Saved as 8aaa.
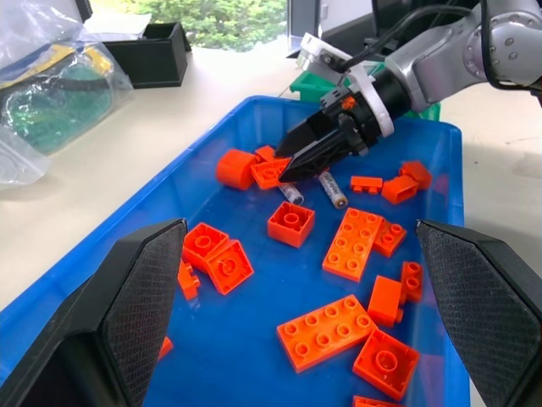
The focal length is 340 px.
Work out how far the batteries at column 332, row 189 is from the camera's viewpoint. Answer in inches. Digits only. 12.3
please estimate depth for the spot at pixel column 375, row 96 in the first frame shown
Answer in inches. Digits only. 10.7
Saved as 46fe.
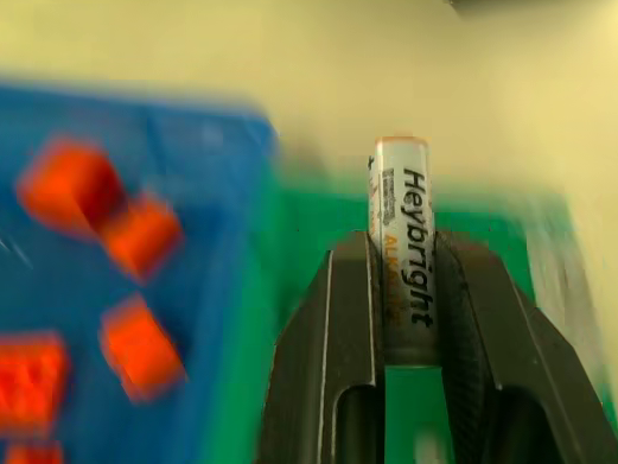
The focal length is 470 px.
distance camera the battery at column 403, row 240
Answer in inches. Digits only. 3.4
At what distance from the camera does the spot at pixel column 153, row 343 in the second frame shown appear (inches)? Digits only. 7.7
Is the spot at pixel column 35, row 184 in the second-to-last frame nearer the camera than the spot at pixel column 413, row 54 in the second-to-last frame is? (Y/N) N
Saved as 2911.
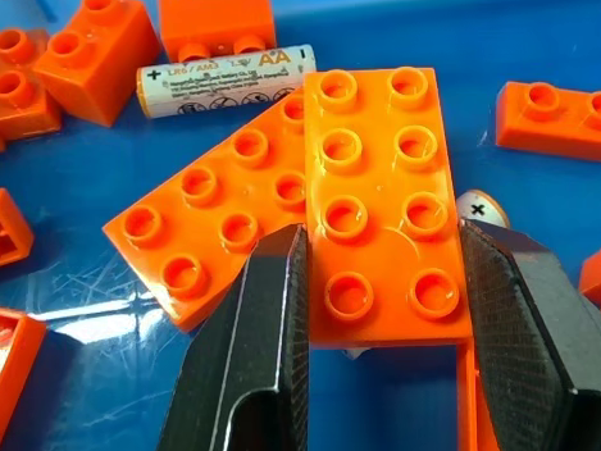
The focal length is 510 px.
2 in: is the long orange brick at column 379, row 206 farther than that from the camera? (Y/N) Y
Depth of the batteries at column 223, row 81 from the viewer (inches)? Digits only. 5.5
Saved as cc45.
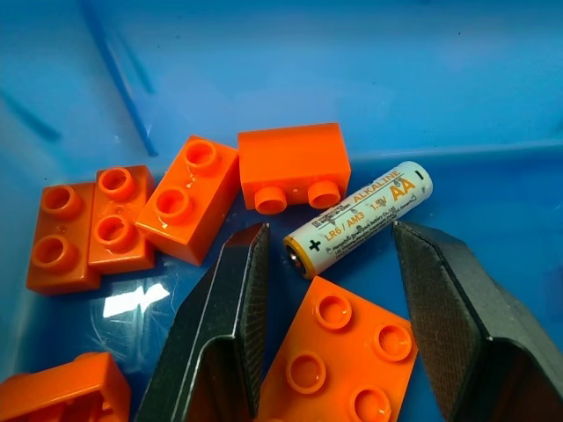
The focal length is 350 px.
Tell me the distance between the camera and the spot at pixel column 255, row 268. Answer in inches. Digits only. 3.3
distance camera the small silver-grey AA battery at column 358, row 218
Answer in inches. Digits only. 3.9
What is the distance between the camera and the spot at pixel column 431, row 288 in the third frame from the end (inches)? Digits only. 3.2
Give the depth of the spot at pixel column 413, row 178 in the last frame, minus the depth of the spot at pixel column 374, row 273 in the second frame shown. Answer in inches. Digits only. 1.2
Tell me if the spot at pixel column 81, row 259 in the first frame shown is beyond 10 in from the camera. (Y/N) N
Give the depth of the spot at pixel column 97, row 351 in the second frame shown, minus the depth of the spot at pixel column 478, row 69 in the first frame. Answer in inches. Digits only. -1.6
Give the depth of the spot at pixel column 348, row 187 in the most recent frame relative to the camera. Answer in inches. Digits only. 4.6
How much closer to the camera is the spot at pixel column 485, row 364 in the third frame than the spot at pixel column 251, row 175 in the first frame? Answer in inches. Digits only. 9.8
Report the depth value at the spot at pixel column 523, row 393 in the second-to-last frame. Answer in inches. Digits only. 2.7
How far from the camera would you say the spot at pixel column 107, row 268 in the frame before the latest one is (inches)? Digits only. 5.1
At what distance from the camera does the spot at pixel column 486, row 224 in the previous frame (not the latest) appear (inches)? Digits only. 3.6
